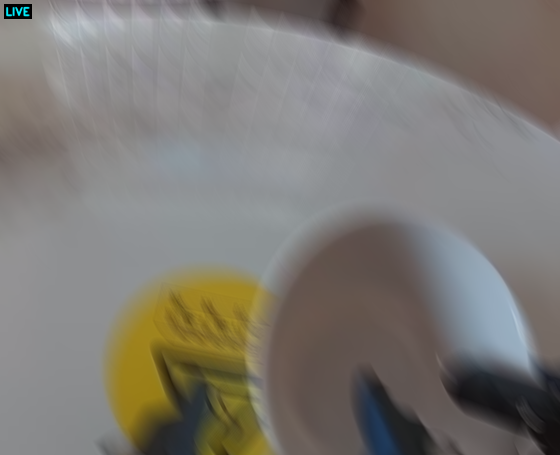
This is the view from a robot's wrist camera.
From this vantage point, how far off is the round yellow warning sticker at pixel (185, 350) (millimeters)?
147 millimeters.
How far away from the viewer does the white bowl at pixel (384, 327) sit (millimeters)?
154 millimeters.
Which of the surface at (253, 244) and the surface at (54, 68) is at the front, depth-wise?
The surface at (253, 244).
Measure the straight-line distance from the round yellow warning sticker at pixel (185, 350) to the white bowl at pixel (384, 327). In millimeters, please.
90 millimeters.
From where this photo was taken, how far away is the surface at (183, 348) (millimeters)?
148 millimeters.
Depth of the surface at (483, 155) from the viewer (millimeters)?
290 millimeters.
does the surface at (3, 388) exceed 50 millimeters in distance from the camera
Yes.
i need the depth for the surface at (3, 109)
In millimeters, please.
198 millimeters.
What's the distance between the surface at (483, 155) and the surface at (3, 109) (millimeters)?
399 millimeters.
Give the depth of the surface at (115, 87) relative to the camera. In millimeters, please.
226 millimeters.
